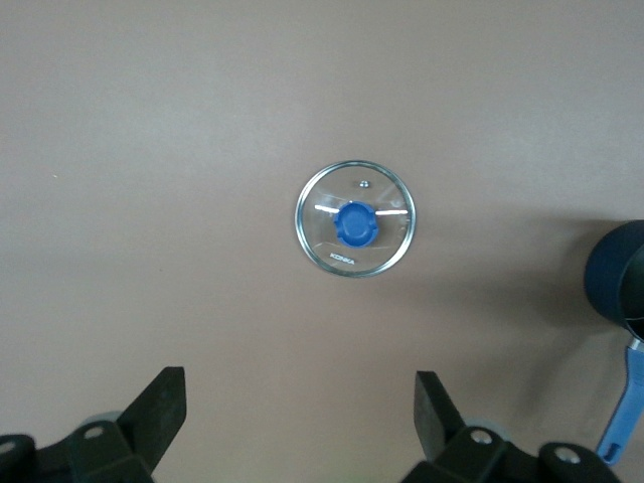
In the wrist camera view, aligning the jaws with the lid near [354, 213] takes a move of 4.9 cm to the right and 7.3 cm up.
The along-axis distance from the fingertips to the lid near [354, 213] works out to 36.1 cm.
